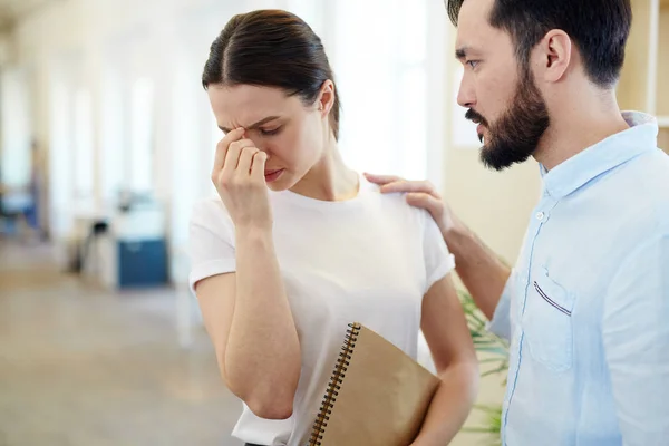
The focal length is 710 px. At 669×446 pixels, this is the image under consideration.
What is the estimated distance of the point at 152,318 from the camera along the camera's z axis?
6.23 metres

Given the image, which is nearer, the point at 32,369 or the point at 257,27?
the point at 257,27

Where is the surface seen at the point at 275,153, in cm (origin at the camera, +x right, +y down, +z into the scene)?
(-11, -14, 139)

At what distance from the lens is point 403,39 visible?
3.97m

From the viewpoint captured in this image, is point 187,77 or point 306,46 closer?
point 306,46

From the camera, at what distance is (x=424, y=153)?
12.5 feet

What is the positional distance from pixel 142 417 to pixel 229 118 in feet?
9.85

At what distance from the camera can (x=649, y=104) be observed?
202 centimetres

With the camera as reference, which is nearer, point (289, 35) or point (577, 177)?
point (577, 177)

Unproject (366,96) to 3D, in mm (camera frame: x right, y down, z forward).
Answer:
(187, -747, 4180)

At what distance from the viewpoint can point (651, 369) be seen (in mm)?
907

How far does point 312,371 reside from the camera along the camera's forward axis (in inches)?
54.4

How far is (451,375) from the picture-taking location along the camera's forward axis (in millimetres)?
1470

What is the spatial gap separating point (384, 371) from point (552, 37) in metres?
0.64

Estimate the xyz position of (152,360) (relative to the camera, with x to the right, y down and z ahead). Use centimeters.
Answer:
(-129, 97, 500)

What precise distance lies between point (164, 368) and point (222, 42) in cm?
384

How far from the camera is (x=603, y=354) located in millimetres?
1004

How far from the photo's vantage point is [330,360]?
137 cm

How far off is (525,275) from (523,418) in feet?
0.75

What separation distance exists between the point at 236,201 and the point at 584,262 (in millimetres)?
609

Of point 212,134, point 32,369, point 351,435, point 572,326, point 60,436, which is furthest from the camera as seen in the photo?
point 212,134

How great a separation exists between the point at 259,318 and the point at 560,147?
0.58 meters

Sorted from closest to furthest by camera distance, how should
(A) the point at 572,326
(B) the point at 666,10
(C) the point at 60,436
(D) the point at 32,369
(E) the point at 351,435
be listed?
(A) the point at 572,326 < (E) the point at 351,435 < (B) the point at 666,10 < (C) the point at 60,436 < (D) the point at 32,369
